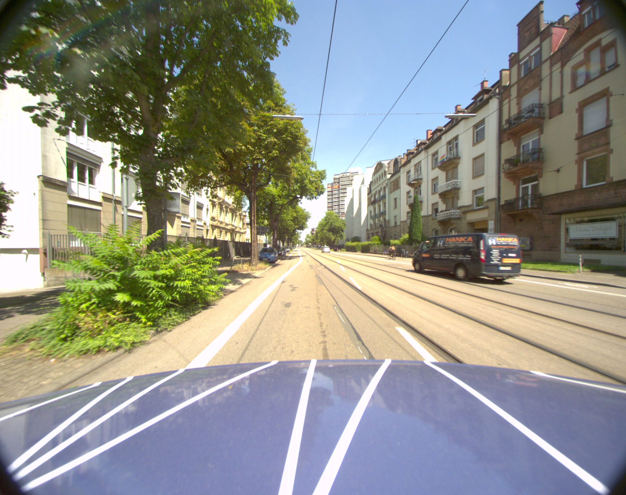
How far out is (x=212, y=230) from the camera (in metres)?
33.1

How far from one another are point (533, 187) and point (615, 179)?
26.4 ft

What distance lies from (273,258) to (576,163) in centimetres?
2324

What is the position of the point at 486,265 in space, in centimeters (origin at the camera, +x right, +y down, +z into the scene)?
(636, 57, 811)

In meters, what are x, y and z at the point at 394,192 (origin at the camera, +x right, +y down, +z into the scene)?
(15.82, -11.47, 43.58)

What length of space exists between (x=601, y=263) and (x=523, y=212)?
8.28 metres

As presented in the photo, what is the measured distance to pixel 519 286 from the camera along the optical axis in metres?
7.56

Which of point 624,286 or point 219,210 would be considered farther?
point 219,210

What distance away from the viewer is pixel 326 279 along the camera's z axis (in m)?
9.11

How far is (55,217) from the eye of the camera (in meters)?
11.7

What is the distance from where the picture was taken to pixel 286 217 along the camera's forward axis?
1400 inches

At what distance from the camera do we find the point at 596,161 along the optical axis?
51.2 ft

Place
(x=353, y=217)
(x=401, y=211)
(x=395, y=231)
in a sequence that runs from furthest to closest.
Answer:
(x=353, y=217)
(x=395, y=231)
(x=401, y=211)

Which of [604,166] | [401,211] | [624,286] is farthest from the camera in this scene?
[401,211]

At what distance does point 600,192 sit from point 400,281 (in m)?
16.3

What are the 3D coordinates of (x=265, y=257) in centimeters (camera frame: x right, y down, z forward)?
(-447, 67, 2009)

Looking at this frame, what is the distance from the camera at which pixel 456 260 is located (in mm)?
9150

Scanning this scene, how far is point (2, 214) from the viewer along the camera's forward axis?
15.3 feet

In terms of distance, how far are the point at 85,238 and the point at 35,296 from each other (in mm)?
8813

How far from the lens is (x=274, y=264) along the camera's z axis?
776 inches

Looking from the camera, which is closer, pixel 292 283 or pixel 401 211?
pixel 292 283

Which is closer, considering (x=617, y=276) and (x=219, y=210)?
(x=617, y=276)

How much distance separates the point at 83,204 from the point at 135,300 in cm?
1458
